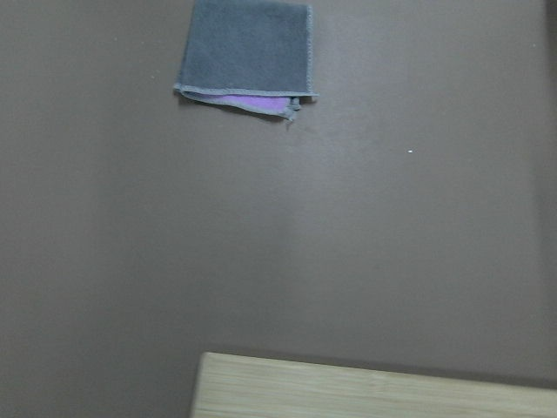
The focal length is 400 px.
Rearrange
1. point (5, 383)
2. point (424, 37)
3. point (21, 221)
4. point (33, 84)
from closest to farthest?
point (5, 383), point (21, 221), point (33, 84), point (424, 37)

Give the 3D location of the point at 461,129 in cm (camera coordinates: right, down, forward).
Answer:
(18.8, -8.1, 41.5)

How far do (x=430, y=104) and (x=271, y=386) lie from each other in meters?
0.314

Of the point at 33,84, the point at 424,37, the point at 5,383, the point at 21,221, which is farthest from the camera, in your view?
the point at 424,37

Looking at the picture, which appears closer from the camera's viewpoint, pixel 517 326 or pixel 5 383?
pixel 5 383

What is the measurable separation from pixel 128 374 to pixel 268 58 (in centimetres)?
31.7

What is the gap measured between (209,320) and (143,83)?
0.777 feet

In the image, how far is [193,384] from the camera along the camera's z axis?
332 millimetres

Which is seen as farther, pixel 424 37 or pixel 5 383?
pixel 424 37

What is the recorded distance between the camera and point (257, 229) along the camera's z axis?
370mm

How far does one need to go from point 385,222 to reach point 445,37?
226 millimetres

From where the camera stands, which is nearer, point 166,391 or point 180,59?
point 166,391

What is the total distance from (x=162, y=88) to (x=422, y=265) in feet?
0.992

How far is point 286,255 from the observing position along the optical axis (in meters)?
0.366

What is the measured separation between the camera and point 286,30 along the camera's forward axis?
16.21 inches

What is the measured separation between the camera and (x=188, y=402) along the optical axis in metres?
0.328

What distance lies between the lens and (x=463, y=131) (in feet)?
1.361

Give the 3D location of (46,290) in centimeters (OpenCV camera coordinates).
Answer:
(-19.7, 7.0, 34.0)

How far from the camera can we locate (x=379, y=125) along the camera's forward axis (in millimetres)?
407

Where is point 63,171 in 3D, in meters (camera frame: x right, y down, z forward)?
(-0.197, -0.033, 0.367)

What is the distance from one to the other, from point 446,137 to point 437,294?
16.0 centimetres

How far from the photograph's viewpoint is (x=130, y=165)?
0.374 meters

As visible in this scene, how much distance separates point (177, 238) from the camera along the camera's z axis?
36.1 cm
